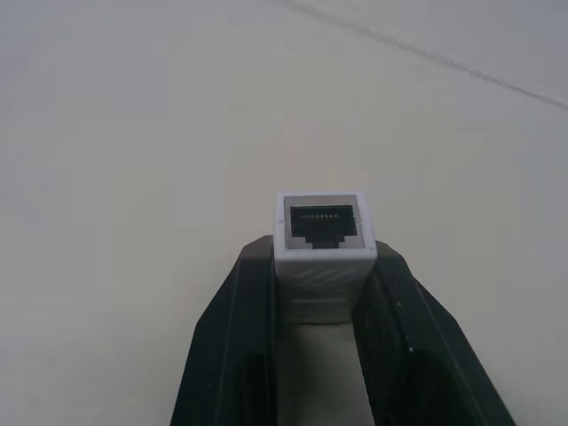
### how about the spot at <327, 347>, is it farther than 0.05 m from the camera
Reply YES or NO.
YES

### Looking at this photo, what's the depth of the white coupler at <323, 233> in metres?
approx. 0.075 m

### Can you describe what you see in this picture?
A small white block with a network-style socket in its end is held between two black gripper fingers above a plain pale surface.

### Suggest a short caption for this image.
White socket block in black gripper

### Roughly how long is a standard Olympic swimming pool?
An Olympic swimming pool is 50 metres long.

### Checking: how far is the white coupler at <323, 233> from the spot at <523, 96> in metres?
approx. 0.154 m

